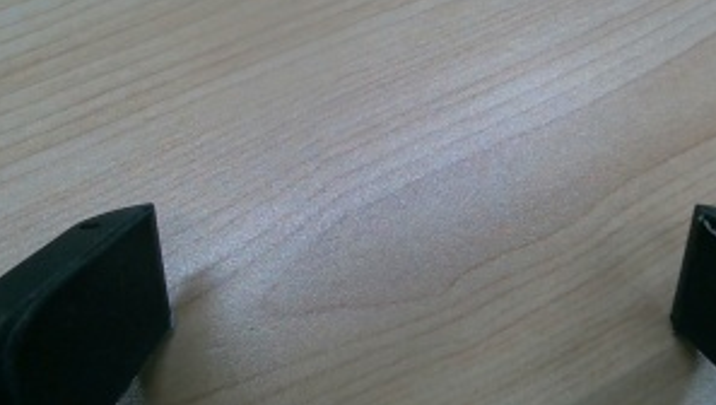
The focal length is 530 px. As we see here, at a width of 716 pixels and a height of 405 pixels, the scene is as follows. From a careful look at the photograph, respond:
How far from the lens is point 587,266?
0.352ft

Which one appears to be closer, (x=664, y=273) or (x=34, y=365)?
(x=34, y=365)

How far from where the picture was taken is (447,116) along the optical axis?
0.400 ft

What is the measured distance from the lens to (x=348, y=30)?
0.435 feet

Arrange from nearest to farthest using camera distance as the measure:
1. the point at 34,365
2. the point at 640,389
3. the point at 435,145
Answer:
the point at 34,365 < the point at 640,389 < the point at 435,145

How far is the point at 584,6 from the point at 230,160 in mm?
100

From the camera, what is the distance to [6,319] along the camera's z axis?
0.186 feet

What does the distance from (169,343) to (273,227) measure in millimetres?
30

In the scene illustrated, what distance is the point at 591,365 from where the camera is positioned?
0.10 m

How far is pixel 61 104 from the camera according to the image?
12.4cm

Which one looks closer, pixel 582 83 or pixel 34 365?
pixel 34 365

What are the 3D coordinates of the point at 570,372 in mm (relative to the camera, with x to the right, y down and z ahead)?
(40, 32, 99)

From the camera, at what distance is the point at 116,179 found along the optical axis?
0.379ft

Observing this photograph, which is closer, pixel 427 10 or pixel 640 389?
pixel 640 389

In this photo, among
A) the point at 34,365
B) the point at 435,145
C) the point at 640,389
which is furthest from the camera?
the point at 435,145

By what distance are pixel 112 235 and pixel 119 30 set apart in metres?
0.08

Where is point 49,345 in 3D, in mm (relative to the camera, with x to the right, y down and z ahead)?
(-36, 17, 61)

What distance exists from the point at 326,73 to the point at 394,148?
0.03 metres

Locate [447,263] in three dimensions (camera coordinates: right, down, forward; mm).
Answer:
(18, 13, 108)

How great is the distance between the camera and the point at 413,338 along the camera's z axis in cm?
10.2

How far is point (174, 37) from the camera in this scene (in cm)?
13.2

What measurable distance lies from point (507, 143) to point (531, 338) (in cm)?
4.4
